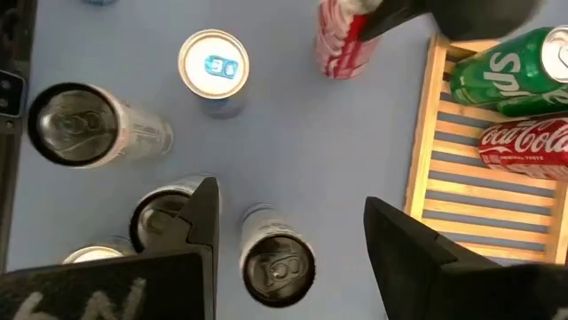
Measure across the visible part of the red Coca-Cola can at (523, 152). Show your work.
True size ~ 6.1 cm
Opposite edges: (523, 120), (523, 173)
Size in the image = 173 - 120 = 53 px
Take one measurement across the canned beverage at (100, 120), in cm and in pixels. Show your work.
True size ~ 5.1 cm
Opposite edges: (100, 88), (100, 165)
Size in the image = 165 - 88 = 77 px
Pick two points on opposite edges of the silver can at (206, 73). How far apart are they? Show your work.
True size ~ 5.0 cm
Opposite edges: (179, 73), (248, 73)
Size in the image = 248 - 179 = 69 px
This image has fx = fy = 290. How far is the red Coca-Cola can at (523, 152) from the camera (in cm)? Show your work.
Depth = focal length * true size / size in the image = 290 * 6.1 / 53 = 33.4 cm
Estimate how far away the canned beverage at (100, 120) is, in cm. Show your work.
Depth = focal length * true size / size in the image = 290 * 5.1 / 77 = 19.2 cm
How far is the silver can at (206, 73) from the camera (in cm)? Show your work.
Depth = focal length * true size / size in the image = 290 * 5.0 / 69 = 21.0 cm
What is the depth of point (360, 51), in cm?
26.7
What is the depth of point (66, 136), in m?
0.183
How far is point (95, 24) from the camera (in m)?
0.321
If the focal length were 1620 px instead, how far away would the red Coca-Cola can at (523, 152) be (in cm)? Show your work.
Depth = focal length * true size / size in the image = 1620 * 6.1 / 53 = 186.5 cm
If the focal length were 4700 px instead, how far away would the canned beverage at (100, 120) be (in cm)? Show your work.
Depth = focal length * true size / size in the image = 4700 * 5.1 / 77 = 311.3 cm
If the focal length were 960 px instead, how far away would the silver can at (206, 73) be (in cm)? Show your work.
Depth = focal length * true size / size in the image = 960 * 5.0 / 69 = 69.6 cm
